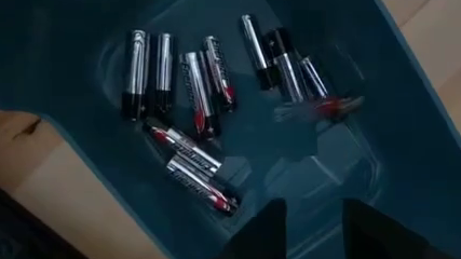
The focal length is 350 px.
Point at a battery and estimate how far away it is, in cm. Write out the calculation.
Location: (225, 92)
Edge pixels: (207, 37), (230, 111)
Size in the image = √((230 - 207)² + (111 - 37)²) = 77 px
True size ≈ 4.3 cm
Distance = focal length · true size / size in the image = 350 · 4.3 / 77 = 19.5 cm
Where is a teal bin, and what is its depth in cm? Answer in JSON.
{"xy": [42, 33], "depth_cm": 15.0}
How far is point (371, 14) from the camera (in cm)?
14.0
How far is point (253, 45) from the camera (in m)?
0.201
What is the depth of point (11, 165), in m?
0.207
